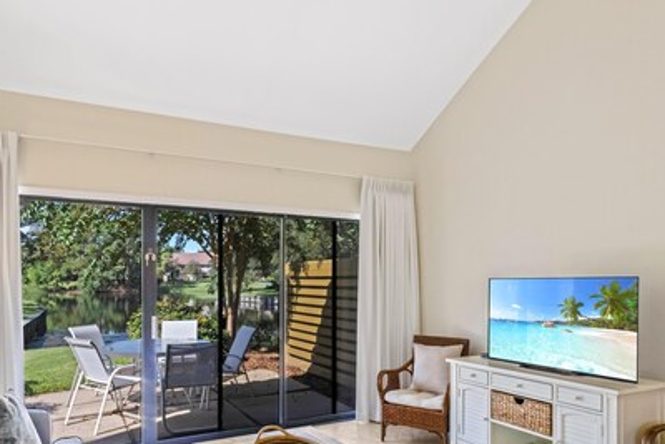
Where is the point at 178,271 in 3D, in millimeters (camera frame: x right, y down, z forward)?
(-1245, 408, 3985)

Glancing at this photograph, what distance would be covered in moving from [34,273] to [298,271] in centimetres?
218

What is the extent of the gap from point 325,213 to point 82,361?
2397 millimetres

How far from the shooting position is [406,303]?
4912 mm

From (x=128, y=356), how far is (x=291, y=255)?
1.66m

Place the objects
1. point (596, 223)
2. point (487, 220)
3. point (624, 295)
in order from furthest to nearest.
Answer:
point (487, 220)
point (596, 223)
point (624, 295)

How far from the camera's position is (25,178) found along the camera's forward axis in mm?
3423

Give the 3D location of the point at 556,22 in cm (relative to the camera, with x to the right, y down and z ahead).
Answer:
(161, -143, 399)

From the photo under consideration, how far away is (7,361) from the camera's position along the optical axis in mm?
3184

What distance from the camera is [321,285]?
4.79m

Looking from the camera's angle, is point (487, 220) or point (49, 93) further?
point (487, 220)

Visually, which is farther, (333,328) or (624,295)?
(333,328)

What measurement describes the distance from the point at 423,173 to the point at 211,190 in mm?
2138

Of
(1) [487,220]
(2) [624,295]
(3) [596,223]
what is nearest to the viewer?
(2) [624,295]

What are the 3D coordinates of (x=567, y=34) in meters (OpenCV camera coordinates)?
(1.66, -1.32, 3.91)

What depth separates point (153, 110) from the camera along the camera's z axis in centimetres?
391

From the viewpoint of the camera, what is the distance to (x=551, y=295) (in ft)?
11.3

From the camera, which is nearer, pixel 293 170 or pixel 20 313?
pixel 20 313

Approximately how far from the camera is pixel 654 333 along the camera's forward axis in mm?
3264

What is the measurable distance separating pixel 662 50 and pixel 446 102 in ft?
5.84

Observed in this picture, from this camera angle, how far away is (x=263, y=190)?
4.37 metres

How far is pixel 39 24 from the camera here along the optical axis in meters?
3.21

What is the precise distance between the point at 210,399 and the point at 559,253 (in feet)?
9.75
